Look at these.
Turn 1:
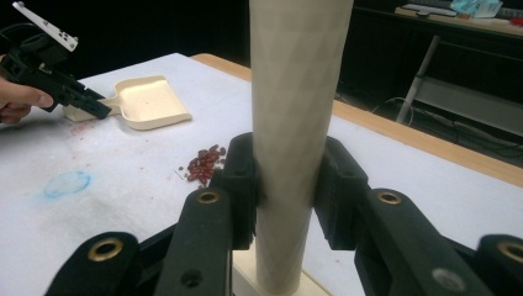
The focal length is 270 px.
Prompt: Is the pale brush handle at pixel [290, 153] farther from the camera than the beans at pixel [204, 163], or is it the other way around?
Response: beans

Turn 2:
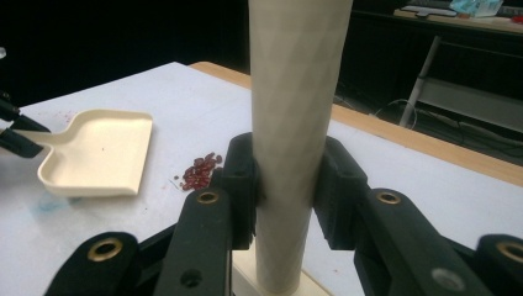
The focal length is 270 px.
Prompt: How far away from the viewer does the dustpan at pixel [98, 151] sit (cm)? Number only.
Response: 37.2

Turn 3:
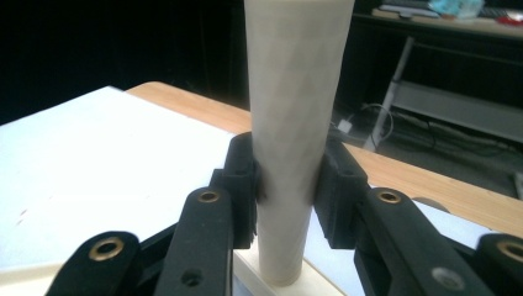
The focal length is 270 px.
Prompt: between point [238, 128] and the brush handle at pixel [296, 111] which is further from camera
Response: point [238, 128]

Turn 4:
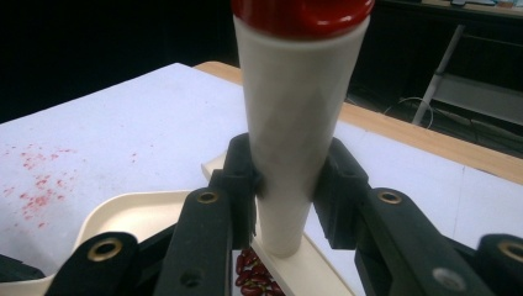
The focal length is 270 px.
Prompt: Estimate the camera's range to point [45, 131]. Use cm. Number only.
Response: 34.1

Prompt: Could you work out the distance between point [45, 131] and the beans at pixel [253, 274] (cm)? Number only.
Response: 32.5

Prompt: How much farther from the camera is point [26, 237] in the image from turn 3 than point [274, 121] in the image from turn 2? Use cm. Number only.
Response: 16.1

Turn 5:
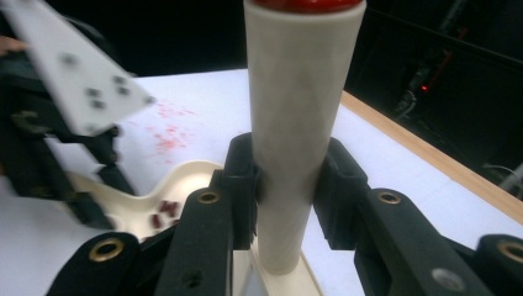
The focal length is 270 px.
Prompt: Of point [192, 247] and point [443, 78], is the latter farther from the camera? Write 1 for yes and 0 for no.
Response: 1

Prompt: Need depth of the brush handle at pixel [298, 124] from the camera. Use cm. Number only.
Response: 7.1

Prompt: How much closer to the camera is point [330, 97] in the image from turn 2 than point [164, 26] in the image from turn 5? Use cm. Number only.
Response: 79.4

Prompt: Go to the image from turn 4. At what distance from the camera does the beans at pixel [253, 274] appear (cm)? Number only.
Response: 20.4

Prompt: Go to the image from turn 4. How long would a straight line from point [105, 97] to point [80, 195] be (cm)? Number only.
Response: 21.0

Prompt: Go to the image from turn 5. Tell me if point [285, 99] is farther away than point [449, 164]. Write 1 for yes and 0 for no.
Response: 0

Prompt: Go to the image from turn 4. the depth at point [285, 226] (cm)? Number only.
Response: 10.1

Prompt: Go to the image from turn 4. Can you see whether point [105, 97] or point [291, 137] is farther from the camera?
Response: point [105, 97]

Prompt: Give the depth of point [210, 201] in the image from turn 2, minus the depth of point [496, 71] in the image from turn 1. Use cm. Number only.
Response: -123.5

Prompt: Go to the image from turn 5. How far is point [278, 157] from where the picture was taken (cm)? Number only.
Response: 8.0

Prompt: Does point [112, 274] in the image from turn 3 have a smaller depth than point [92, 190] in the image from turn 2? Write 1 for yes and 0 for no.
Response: 1

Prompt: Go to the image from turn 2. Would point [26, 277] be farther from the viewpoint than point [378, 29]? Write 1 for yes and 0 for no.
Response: 0

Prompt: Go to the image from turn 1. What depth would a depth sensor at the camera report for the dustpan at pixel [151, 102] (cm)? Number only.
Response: 49.3

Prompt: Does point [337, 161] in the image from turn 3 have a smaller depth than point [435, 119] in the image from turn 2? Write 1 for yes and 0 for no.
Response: 1

